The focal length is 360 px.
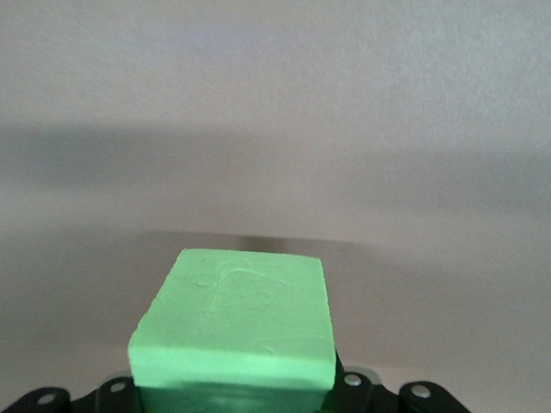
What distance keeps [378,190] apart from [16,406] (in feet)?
0.552

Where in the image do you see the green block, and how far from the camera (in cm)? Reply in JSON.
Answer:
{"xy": [236, 337], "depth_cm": 10.9}

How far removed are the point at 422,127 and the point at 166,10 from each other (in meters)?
0.135

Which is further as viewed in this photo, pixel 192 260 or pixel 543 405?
pixel 543 405

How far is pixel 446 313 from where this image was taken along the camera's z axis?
8.18 inches

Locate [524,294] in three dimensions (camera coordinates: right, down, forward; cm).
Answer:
(14.0, 5.0, 20.3)

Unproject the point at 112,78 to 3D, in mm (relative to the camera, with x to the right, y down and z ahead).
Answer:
(-81, -64, 179)

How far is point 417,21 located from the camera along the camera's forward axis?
167 mm

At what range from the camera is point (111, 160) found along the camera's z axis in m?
0.190

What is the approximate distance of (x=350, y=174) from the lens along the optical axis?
18.8cm

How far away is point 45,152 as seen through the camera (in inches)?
7.47

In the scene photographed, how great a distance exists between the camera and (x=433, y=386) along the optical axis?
106 mm

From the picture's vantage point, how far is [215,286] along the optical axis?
13.2 cm

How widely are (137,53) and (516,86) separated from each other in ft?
0.601

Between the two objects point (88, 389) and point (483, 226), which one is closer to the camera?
point (483, 226)

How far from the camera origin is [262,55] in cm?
17.3

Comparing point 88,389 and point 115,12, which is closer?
point 115,12

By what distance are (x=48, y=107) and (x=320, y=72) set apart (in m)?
0.139
